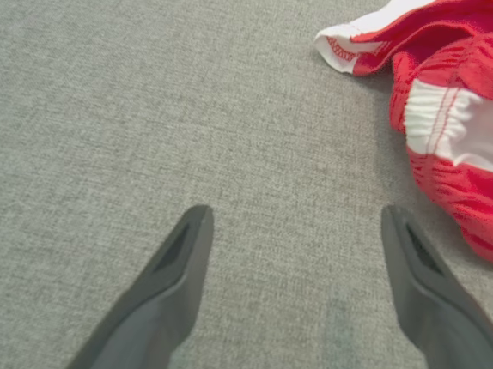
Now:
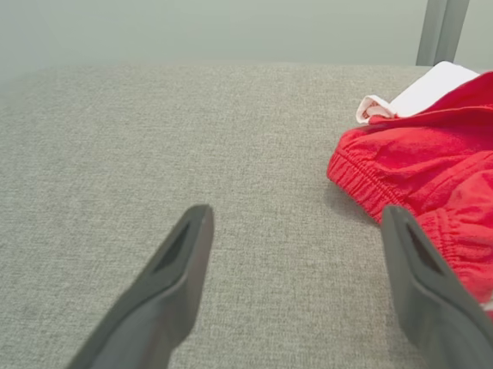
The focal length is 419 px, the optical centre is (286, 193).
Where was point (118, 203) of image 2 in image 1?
[77, 42]
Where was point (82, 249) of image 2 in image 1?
[16, 89]
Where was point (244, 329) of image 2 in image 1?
[224, 235]
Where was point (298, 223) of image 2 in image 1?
[312, 114]
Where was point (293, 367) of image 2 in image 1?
[283, 295]
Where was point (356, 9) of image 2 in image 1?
out of view
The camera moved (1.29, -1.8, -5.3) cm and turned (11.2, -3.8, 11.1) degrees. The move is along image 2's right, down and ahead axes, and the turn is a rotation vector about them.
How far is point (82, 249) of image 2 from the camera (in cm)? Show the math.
Same point in image 1: (16, 89)
Lens distortion: too large to triangulate
Estimated depth ≈ 22.1 cm
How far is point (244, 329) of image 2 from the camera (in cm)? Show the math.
Same point in image 1: (224, 235)
Lens distortion: small
Corrected for the turn = (224, 235) rotated by (-11.2, 3.8, -11.1) degrees = (268, 328)
Shift in x = 268 - 244 = 24 px
Pixels from centre = 268 - 286 = -18 px
Depth = (focal length × move right - pixels from centre × move ahead) / shift = (419 × 1.29 - (-18) × (-5.3)) / 24 = (540.51 - 95.4) / 24 = 445.11 / 24 = 18.5 cm
